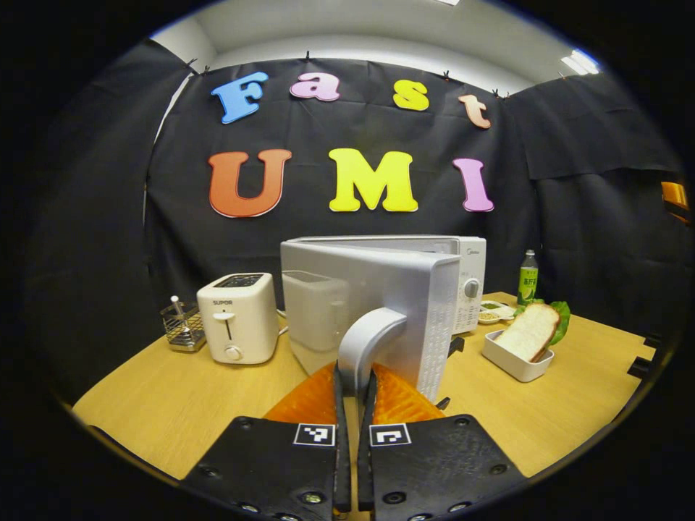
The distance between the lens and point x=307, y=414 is 3.1 inches.
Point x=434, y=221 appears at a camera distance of 33.8 inches.
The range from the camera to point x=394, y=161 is 33.1 inches.
